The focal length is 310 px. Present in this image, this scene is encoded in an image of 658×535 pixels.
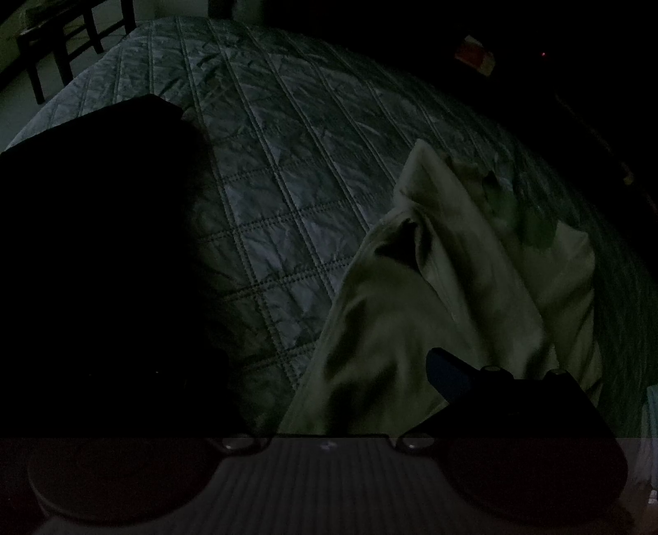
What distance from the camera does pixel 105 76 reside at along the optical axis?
28.8 cm

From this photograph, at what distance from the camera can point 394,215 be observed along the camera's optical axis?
25.6 cm

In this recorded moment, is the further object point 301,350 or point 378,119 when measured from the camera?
point 378,119

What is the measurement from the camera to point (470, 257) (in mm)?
253

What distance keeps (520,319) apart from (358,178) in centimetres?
19.2

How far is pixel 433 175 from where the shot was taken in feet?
0.915

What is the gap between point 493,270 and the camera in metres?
0.243

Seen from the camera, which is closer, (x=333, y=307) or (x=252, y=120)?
(x=333, y=307)

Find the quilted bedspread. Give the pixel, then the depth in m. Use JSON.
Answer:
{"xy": [267, 185], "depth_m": 0.257}

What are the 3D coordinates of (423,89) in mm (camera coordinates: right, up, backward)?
(140, 257, -359)

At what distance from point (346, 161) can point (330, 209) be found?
0.060 meters

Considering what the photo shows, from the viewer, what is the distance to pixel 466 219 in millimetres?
264

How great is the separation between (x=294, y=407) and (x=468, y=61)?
1.021 meters

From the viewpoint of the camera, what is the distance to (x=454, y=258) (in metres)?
0.247

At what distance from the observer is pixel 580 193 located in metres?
0.368

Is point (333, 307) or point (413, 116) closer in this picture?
point (333, 307)

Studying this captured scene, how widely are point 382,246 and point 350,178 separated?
7.6 cm

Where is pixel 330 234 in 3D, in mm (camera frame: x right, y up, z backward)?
(5, 31, -249)
